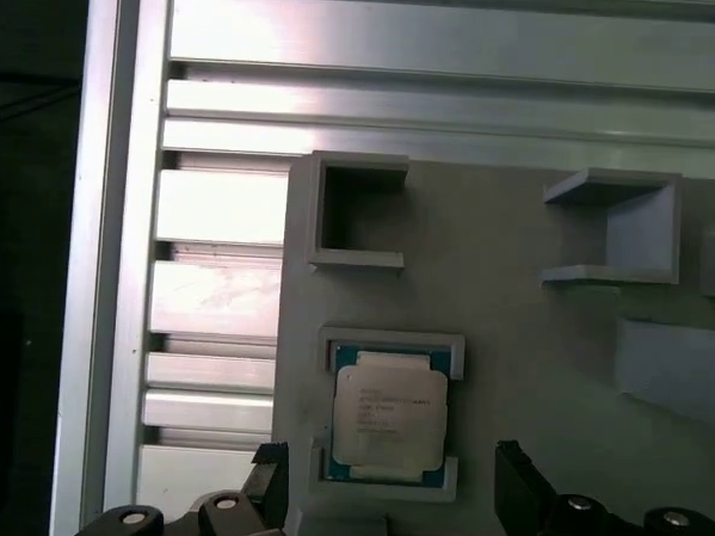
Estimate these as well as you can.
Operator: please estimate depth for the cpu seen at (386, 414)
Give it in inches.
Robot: 7.2 inches.
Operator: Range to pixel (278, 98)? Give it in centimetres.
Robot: 20.9 centimetres.
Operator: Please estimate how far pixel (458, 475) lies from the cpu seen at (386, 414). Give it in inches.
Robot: 1.7 inches.
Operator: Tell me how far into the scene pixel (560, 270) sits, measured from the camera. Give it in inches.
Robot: 6.9 inches.
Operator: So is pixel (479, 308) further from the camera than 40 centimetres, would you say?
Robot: No.
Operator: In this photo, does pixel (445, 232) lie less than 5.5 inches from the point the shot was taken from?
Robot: No.
